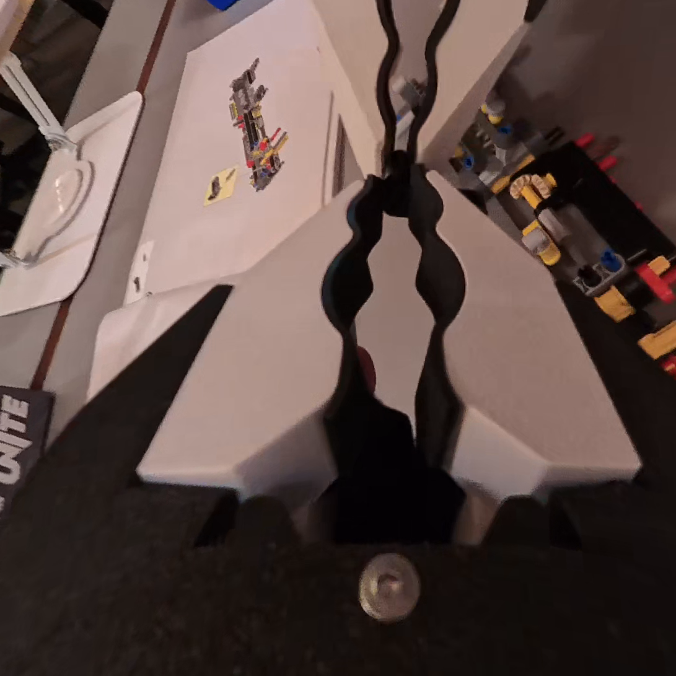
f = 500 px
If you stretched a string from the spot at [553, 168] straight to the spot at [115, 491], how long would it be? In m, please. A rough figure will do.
0.20m

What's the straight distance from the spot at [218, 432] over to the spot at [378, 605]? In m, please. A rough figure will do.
0.03m

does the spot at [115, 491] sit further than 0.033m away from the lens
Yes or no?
yes

